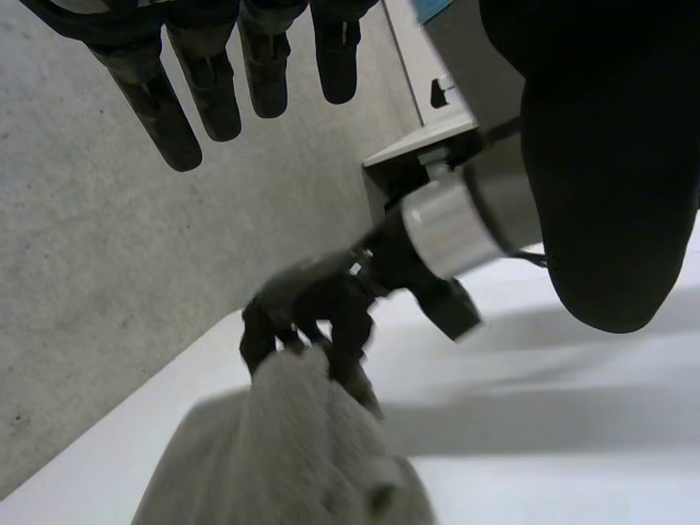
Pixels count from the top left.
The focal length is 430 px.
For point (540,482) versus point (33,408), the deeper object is point (33,408).
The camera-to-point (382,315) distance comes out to 627 mm.
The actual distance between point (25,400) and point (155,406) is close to 170 mm.
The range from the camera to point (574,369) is 370 mm.
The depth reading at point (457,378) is 421 mm.
